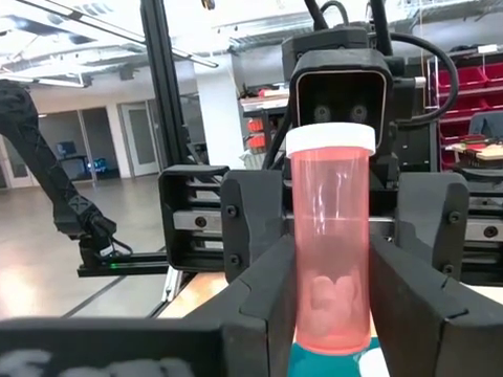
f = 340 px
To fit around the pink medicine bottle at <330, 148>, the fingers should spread 2.0 cm.
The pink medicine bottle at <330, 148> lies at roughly 9.3 cm from the camera.
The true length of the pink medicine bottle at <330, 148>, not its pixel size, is 6.3 cm.
